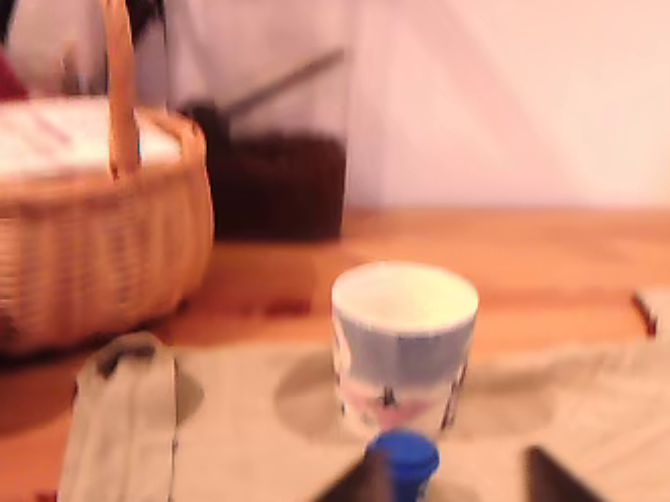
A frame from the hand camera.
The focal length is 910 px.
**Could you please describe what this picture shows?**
A patterned cup and a small blue-topped object are on a beige cloth or bag on a wooden table, with a wicker basket and a clear container of dark contents behind them.

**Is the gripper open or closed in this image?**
The gripper appears to be open, with a gap between its two dark fingertips.

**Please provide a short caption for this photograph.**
Paper cup and wicker basket on a table

**If I'm looking through this camera, how far away is the cup @ [403, 345]? Give it in m. Format: JSON**
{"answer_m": 0.472}

